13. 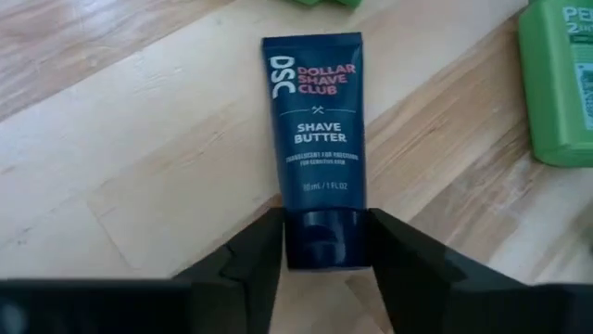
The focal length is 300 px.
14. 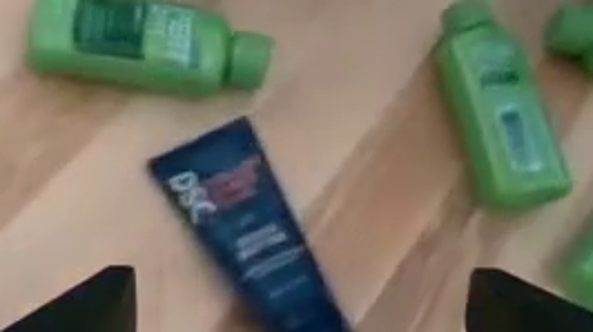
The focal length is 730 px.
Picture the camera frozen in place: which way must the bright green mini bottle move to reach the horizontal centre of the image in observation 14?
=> right
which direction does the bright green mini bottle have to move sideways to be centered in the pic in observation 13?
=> left
